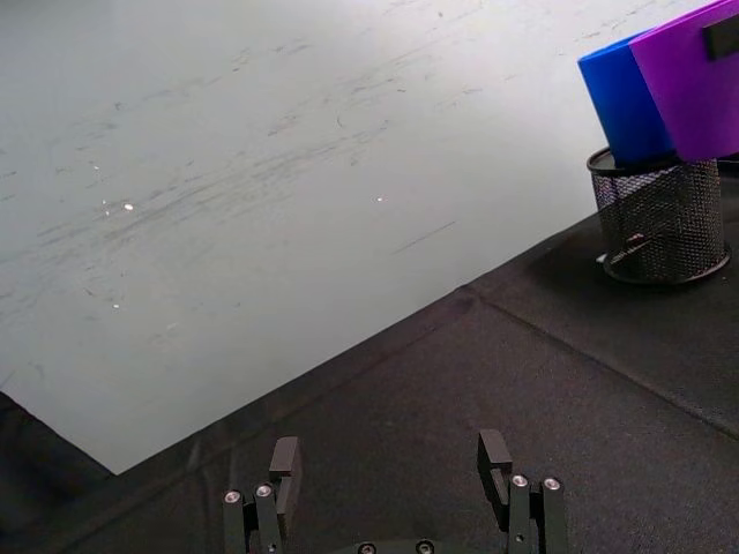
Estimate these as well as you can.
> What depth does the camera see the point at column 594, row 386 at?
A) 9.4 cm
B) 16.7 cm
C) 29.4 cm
C) 29.4 cm
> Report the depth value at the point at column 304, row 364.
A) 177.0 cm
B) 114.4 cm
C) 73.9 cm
C) 73.9 cm
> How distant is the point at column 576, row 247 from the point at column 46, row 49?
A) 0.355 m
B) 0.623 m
B) 0.623 m
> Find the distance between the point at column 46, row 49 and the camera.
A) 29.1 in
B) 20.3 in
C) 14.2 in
B) 20.3 in
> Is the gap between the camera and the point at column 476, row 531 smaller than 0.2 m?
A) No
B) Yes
A) No
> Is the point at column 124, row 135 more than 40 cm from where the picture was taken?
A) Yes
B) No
A) Yes
